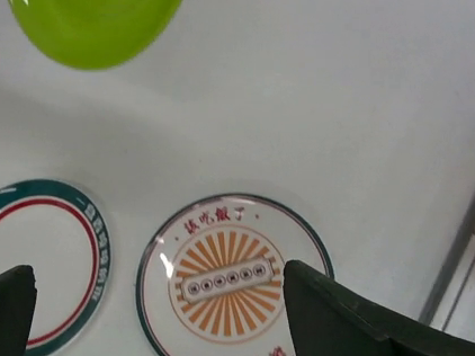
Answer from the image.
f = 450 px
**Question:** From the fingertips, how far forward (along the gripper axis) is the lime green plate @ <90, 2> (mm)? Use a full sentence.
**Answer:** Depth-wise, along the approach, the lime green plate @ <90, 2> lies in front of the fingers by 189 mm.

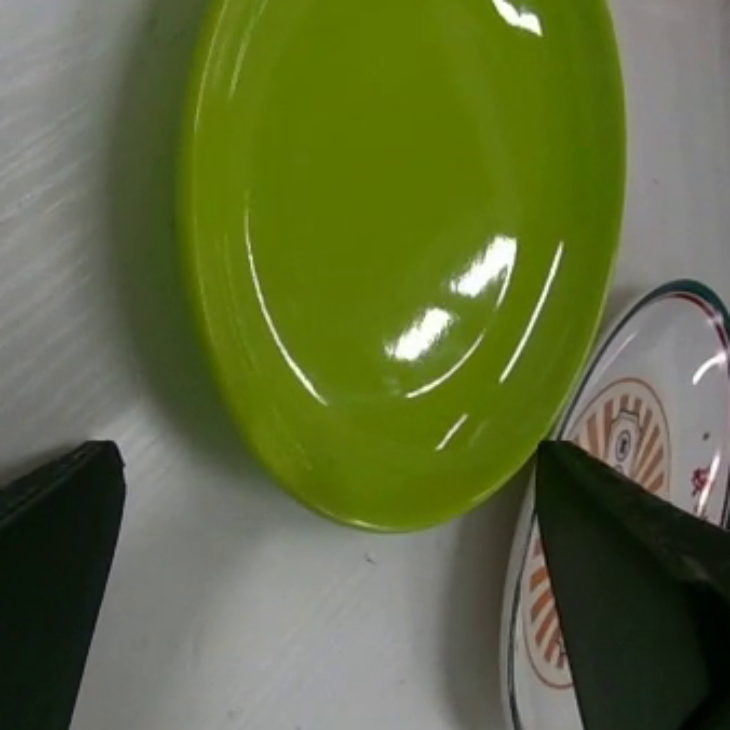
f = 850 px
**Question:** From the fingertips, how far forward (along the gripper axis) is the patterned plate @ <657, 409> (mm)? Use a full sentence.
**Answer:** Depth-wise, along the approach, the patterned plate @ <657, 409> lies in front of the fingers by 104 mm.

